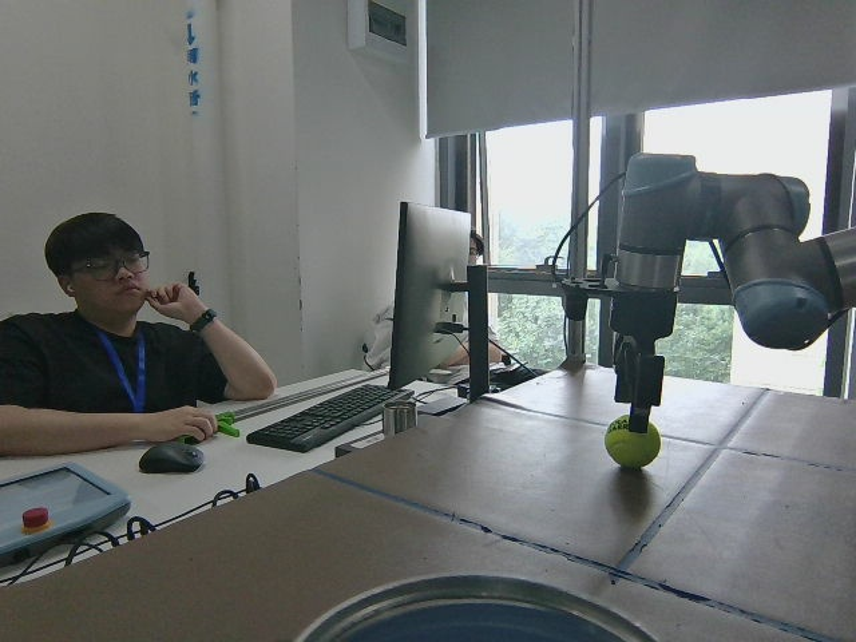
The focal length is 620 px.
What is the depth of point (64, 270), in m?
1.28
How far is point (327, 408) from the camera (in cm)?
136.0
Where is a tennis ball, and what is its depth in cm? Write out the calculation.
Location: (631, 448)
Opposite edges: (605, 435), (659, 450)
Apparent size = √((659 − 605)² + (450 − 435)²) = 56 px
True size ≈ 6.6 cm
Depth = focal length × true size / apparent size = 620 × 6.6 / 56 = 73.1 cm
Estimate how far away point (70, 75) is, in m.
2.15
